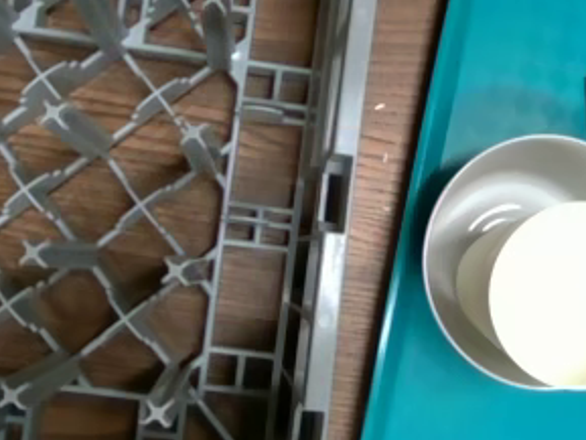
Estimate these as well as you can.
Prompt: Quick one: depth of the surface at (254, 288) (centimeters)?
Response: 33.0 cm.

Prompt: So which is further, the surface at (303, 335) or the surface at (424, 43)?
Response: The surface at (424, 43).

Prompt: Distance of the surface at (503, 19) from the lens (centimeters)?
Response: 35.7 cm.

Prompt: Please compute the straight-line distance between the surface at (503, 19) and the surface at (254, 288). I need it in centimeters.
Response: 19.9 cm.

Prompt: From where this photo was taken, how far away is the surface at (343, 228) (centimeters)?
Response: 24.3 cm.

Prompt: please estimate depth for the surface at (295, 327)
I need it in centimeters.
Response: 32.2 cm.

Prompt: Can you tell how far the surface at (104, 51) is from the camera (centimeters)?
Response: 32.1 cm.

